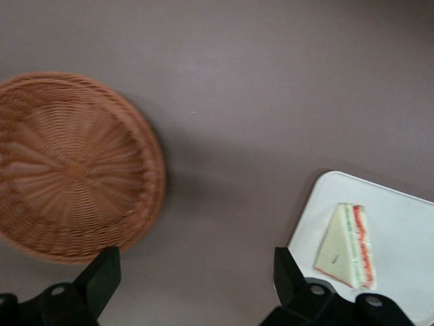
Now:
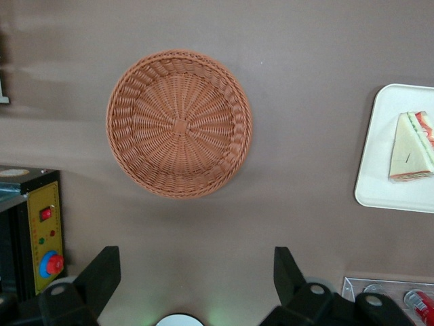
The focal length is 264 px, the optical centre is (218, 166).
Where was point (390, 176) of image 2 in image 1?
[315, 267]
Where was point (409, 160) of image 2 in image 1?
[335, 263]
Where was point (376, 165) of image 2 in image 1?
[303, 252]
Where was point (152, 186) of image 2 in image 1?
[18, 242]
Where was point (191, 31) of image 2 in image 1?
[110, 52]
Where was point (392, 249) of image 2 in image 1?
out of view
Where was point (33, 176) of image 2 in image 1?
out of view
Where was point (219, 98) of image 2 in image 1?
[131, 145]
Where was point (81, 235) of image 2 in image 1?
out of view
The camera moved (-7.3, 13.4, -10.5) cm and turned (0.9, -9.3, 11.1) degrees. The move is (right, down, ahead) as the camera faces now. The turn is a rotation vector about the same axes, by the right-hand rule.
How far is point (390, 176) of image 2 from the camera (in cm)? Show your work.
In image 1: (315, 267)
Lens distortion: small
With the camera's turn undone = (315, 267) rotated by (-0.9, 9.3, -11.1) degrees = (388, 254)
Parallax in y = 254 − 176 = 78 px
Pixels from centre = 254 − 166 = 88 px
Depth = (focal length × move down − pixels from centre × move ahead) ÷ parallax = (264 × 13.4 − 88 × (-10.5)) ÷ 78 = (3537.6 − (-924)) ÷ 78 = 4461.6 ÷ 78 = 57.2 cm
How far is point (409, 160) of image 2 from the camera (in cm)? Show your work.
In image 1: (335, 263)
Lens distortion: small
With the camera's turn undone = (335, 263) rotated by (-0.9, 9.3, -11.1) degrees = (411, 246)
Parallax in y = 246 − 160 = 86 px
Pixels from centre = 246 − 166 = 80 px
Depth = (focal length × move down − pixels from centre × move ahead) ÷ parallax = (264 × 13.4 − 80 × (-10.5)) ÷ 86 = (3537.6 − (-840)) ÷ 86 = 4377.6 ÷ 86 = 50.9 cm
